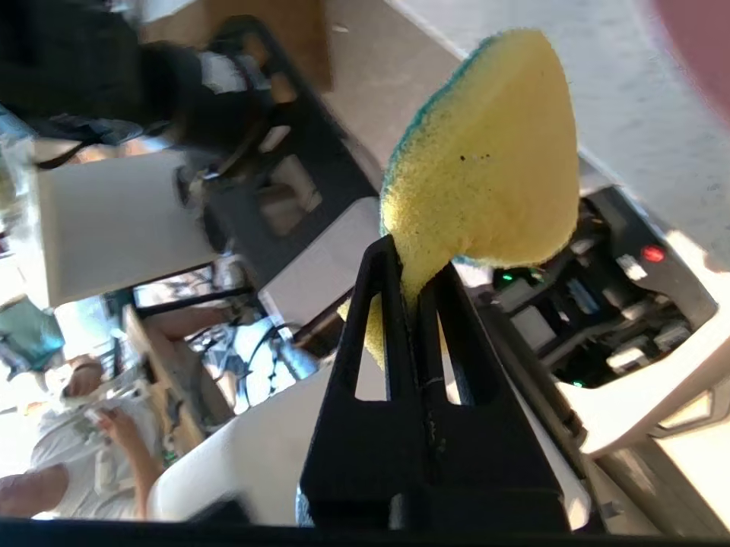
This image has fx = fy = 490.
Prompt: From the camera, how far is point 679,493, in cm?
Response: 107cm

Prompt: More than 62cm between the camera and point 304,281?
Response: no

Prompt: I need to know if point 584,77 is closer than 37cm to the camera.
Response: yes

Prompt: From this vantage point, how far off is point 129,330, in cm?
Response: 157cm

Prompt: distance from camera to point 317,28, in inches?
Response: 57in

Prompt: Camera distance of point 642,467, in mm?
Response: 1052mm

